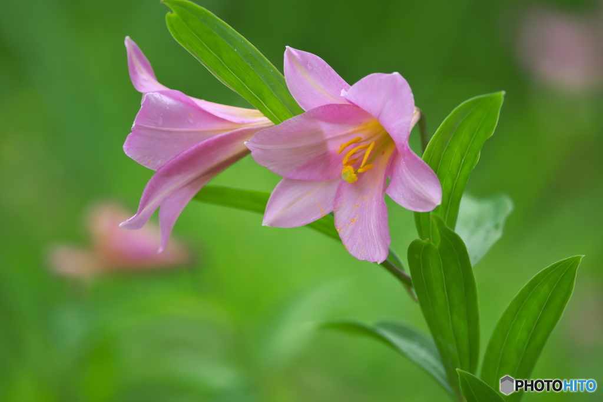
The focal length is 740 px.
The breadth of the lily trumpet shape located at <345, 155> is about 2.7in.
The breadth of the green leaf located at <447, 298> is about 0.7in.
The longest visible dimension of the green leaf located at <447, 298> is 2.2in.
